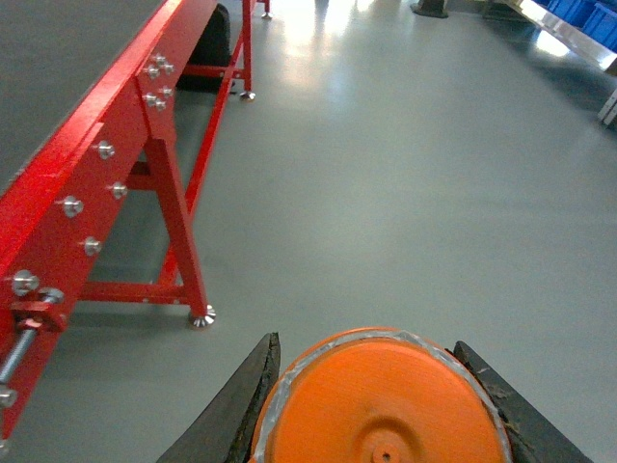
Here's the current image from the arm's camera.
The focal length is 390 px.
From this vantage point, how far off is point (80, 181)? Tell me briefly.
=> Measured from the camera, point (80, 181) is 14.9 inches away.
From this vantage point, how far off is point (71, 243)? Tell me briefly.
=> Measured from the camera, point (71, 243) is 14.5 inches away.
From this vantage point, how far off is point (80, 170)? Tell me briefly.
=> Measured from the camera, point (80, 170) is 14.9 inches away.
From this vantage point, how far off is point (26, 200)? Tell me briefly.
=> Measured from the camera, point (26, 200) is 13.0 inches away.
